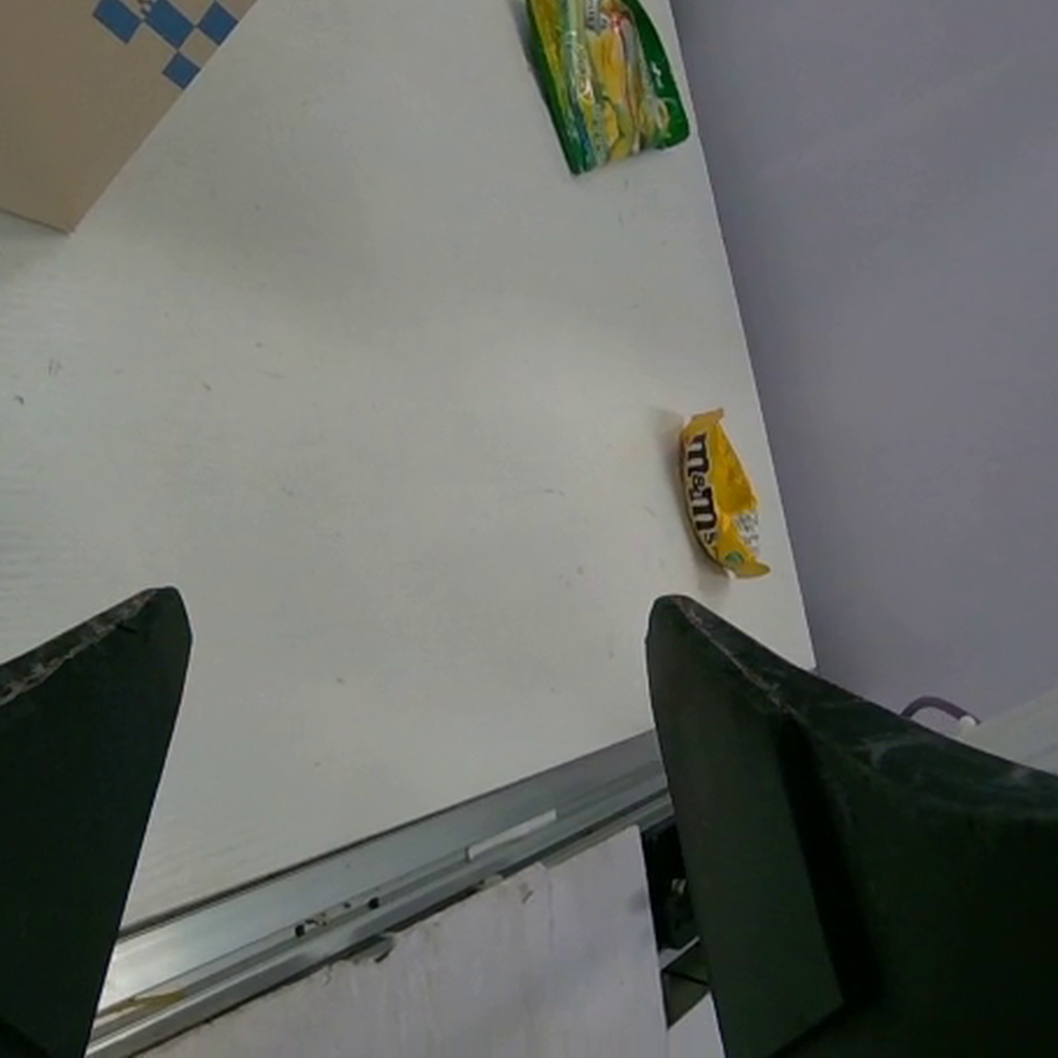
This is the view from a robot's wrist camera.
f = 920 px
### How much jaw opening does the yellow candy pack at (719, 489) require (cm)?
4.6 centimetres

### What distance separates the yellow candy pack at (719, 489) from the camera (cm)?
Around 64.9 centimetres.

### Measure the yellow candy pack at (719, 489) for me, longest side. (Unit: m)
0.116 metres or so.

